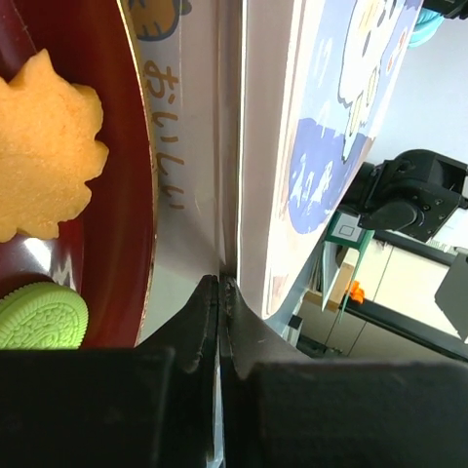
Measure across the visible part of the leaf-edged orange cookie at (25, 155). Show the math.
Real size ≈ 4.1 cm
Endpoints: (10, 81), (43, 239)
Apparent size = √((43 - 10)² + (239 - 81)²) = 161 px
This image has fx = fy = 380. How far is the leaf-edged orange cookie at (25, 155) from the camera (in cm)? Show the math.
Distance from the camera = focal length · real size / apparent size = 380 · 4.1 / 161 = 9.7 cm
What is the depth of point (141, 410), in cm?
3.2
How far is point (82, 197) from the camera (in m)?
0.11
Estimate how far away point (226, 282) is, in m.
0.14
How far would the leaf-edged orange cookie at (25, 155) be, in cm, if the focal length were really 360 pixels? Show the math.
Distance from the camera = focal length · real size / apparent size = 360 · 4.1 / 161 = 9.2 cm
